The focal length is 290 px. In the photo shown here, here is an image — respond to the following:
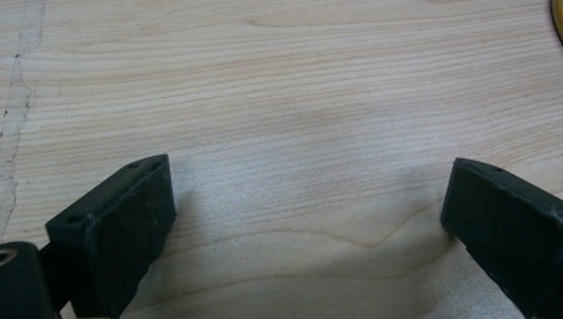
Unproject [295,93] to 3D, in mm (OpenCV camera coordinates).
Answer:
(7, -33, 142)

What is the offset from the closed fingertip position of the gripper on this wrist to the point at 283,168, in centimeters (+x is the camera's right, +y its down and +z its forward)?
(-0.9, -0.4, 1.7)

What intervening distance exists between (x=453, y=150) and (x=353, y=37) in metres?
0.077

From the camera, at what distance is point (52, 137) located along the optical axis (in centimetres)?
13.0

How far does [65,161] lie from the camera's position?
12.7cm

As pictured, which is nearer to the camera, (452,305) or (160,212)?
(160,212)

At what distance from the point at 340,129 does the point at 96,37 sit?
0.135 m

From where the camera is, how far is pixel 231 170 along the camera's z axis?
0.424 feet

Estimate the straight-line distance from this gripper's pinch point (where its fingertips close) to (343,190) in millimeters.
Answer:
24

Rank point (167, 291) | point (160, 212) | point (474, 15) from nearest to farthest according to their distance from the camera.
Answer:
point (160, 212), point (167, 291), point (474, 15)

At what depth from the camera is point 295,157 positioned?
0.434 ft

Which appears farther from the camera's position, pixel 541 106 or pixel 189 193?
pixel 541 106

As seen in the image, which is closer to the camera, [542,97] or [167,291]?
[167,291]

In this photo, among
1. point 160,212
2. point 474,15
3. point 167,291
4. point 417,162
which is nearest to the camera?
point 160,212

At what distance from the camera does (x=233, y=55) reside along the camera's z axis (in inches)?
5.84

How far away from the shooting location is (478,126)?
0.462ft

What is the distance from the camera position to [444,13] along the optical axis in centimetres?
16.3

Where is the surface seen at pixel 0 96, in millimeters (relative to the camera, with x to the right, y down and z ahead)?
(-133, -30, 136)

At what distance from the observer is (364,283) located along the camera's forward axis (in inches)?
4.64

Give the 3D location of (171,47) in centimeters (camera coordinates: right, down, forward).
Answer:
(-5.7, -5.8, 14.9)

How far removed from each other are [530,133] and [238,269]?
0.154 meters

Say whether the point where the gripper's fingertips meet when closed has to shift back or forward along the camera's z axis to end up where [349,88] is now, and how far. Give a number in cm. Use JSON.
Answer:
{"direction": "forward", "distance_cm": 3.1}

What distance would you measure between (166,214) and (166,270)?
0.041m

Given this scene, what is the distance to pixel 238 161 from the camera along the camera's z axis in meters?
0.131

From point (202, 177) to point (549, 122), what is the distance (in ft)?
0.564

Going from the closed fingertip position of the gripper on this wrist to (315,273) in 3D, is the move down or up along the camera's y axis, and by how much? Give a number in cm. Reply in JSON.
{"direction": "down", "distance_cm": 3.9}

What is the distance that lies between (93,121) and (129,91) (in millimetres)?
22
